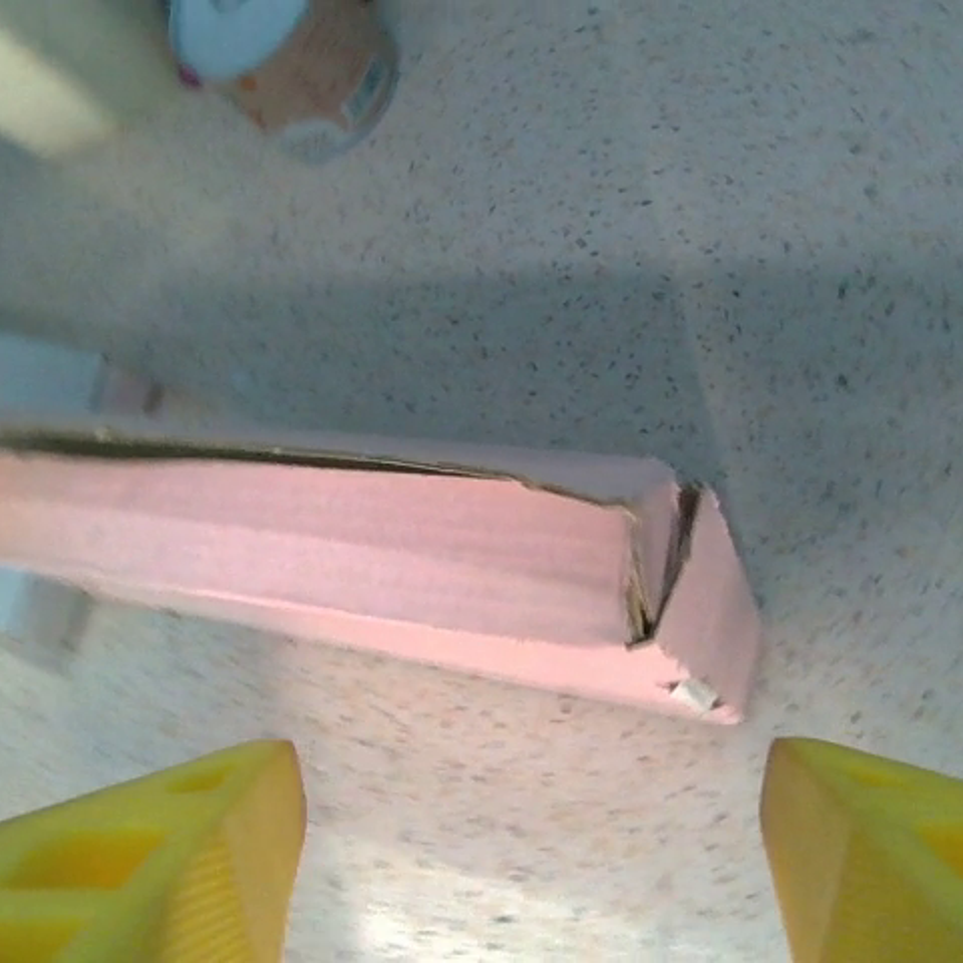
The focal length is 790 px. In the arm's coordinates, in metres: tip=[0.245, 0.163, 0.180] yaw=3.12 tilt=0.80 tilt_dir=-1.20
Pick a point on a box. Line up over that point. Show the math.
Box: pixel (317, 546)
Going straight down, the gripper lands at: (728, 729)
Error right in the picture ≈ -0.056 m
Error up in the picture ≈ 0.039 m
Picture right, in the arm's axes = (cos(yaw), sin(yaw)) = (cos(3.12), sin(3.12)) = (-1.000, 0.022)
Picture up, in the arm's axes = (-sin(yaw), cos(yaw)) = (-0.022, -1.000)
Move = error right * picture right + error up * picture up = -0.056 * (-1.000, 0.022) + 0.039 * (-0.022, -1.000) = (0.055, -0.040) m
Target = tip + move = (0.245, 0.163) + (0.055, -0.040) = (0.300, 0.123) m
Length of the move = sqrt(0.055^2 + (-0.040)^2) = 0.068 m
Lined up to begin with (within 0.02 m)? 0.068 >= 0.02, so no
